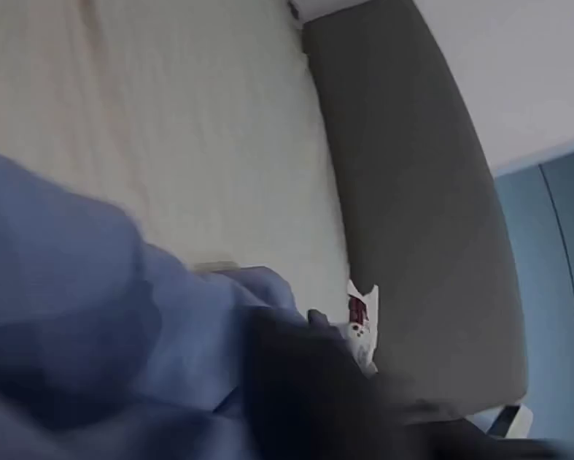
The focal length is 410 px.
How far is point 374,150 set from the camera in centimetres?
136.4

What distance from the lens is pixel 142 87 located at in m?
0.189

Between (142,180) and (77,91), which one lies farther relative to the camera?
(142,180)

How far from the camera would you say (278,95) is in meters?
0.603

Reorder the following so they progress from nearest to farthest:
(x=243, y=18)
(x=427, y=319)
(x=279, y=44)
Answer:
1. (x=243, y=18)
2. (x=279, y=44)
3. (x=427, y=319)

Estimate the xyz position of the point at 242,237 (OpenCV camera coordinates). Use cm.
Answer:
(-3.3, 0.6, 31.1)

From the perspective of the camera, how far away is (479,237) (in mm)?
1206

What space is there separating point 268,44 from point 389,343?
888 mm

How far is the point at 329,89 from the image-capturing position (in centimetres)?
147.2

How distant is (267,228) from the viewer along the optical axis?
39.2 centimetres

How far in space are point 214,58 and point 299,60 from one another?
34.79 inches

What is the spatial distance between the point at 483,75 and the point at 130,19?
151.8 cm

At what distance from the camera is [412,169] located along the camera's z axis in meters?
1.313

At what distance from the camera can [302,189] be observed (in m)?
0.640

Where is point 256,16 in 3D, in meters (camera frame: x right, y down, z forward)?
(-0.032, -0.328, 0.594)

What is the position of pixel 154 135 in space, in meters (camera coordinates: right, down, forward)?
(-0.065, -0.046, 0.193)

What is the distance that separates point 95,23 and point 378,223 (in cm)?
120.1

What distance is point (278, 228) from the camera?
437mm

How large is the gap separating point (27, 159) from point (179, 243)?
10.6 cm

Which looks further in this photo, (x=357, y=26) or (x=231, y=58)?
(x=357, y=26)

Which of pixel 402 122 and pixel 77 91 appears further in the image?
pixel 402 122

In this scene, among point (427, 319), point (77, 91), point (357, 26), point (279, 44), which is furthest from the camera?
point (357, 26)

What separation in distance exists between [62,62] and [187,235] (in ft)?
0.375
